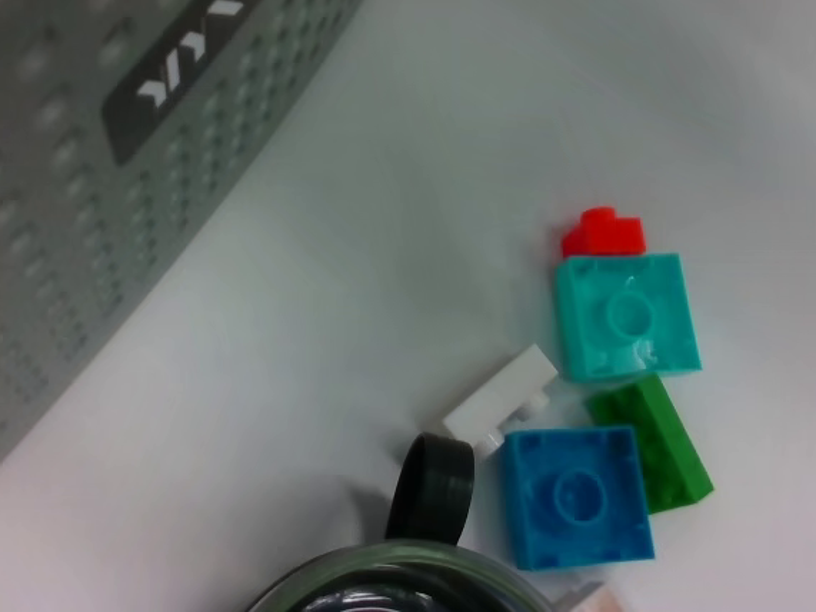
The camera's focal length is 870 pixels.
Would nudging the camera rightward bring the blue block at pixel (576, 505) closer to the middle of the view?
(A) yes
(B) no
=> (A)
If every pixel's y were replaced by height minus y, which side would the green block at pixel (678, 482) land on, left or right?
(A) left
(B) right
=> (B)
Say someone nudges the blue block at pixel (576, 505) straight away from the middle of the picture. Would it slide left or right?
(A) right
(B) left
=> (A)
